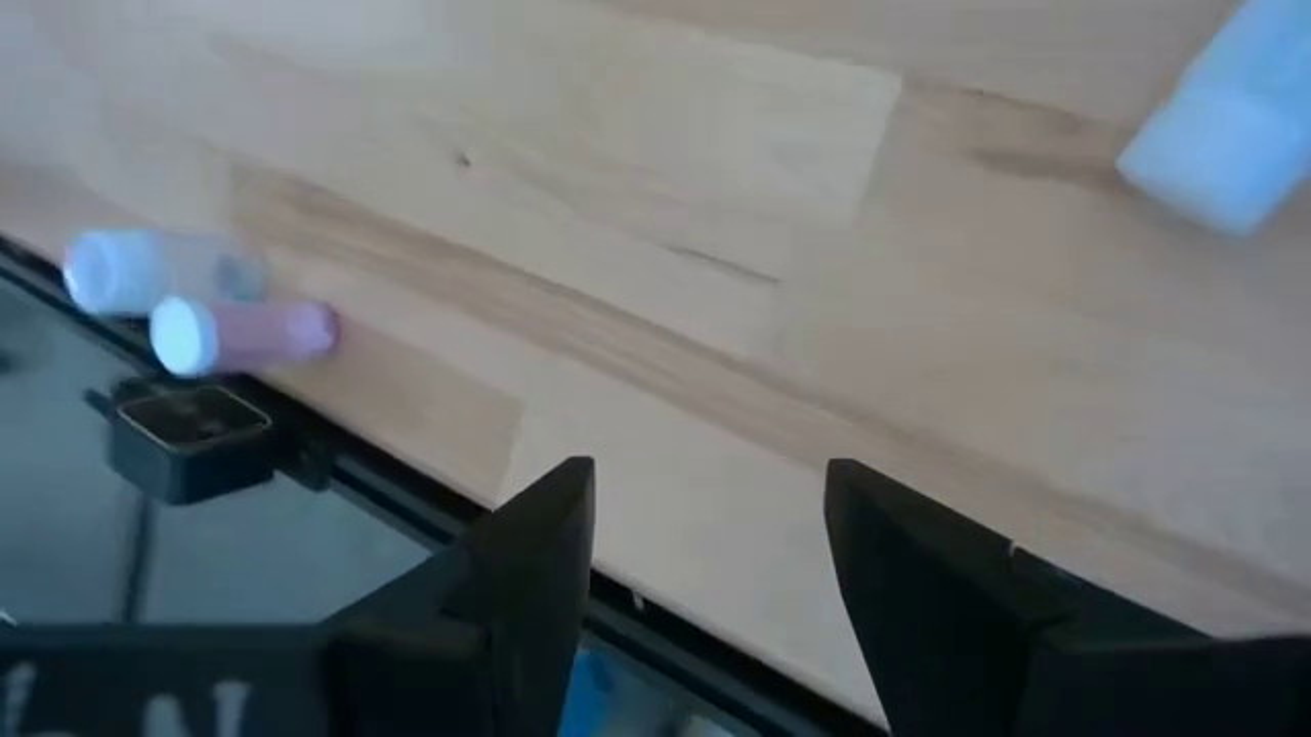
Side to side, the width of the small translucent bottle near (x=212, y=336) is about 2.5 cm.
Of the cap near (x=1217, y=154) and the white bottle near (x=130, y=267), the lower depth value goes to the cap.
